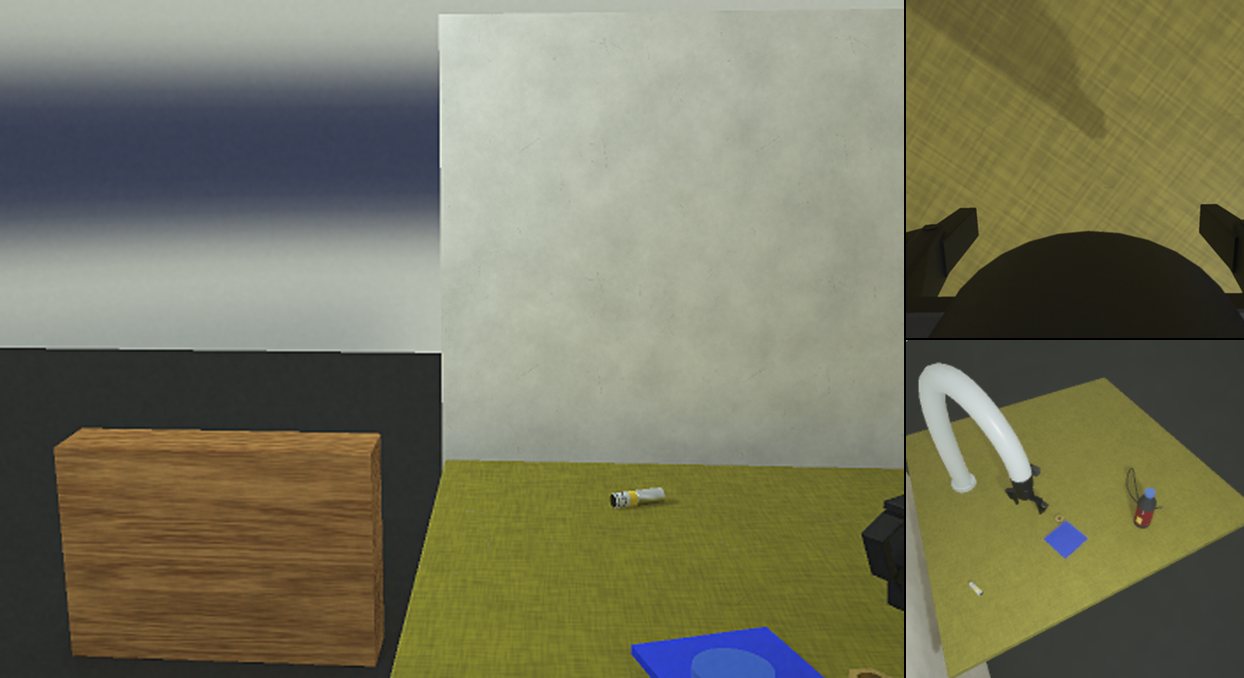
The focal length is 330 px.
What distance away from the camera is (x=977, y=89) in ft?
0.53

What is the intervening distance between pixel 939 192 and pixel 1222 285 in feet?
0.52

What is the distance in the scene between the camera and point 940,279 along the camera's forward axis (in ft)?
0.34

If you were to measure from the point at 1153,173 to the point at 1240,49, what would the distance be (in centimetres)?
7.0

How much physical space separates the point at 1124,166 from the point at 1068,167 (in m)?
0.03

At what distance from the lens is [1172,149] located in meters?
0.16

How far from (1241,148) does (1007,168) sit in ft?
0.38

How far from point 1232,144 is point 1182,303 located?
0.472 ft

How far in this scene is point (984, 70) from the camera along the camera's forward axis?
16.0 centimetres

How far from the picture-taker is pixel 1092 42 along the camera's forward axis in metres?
0.15

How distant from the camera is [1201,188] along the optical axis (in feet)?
0.55

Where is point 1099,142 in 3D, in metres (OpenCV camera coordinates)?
(0.012, -0.013, 0.165)

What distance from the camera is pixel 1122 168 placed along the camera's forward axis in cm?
16.7

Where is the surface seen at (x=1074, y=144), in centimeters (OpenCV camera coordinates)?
(0.0, -1.2, 16.6)

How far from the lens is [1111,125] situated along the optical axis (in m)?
0.16

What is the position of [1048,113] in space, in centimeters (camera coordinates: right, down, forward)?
(-1.3, -2.7, 16.3)

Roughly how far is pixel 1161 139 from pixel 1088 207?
0.05 meters

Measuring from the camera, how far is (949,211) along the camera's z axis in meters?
0.18
